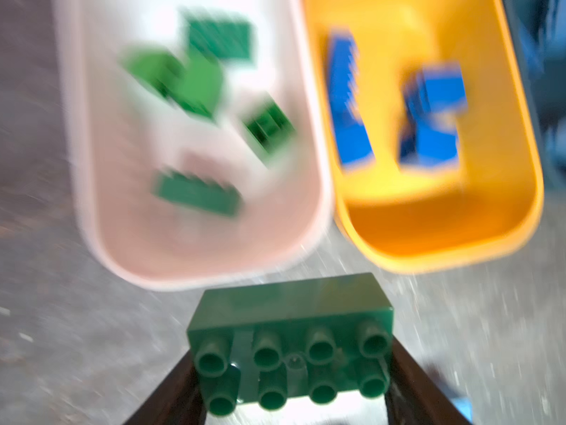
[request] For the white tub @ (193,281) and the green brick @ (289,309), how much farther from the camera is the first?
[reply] 8.8 cm
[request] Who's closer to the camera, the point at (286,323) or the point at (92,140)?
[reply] the point at (286,323)
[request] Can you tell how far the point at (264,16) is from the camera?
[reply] 22.9 cm
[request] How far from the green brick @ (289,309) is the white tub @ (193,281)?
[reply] 10.7 cm
